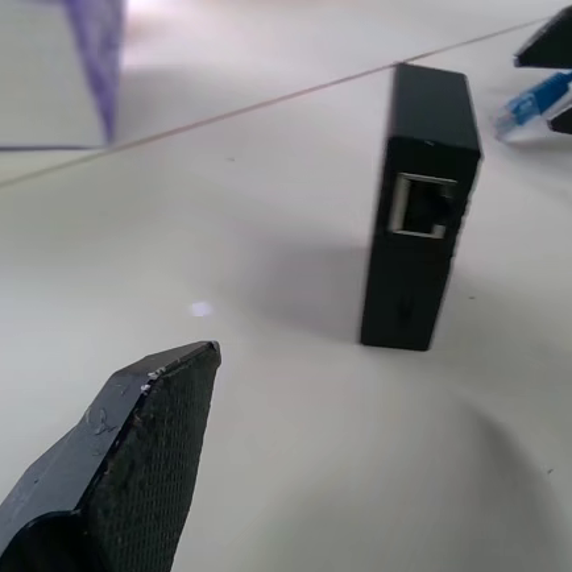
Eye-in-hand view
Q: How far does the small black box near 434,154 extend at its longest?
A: 7.3 cm
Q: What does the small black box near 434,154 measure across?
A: 1.9 cm
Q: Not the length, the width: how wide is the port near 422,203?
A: 1.3 cm
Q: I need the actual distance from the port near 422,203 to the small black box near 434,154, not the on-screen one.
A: 1.2 cm
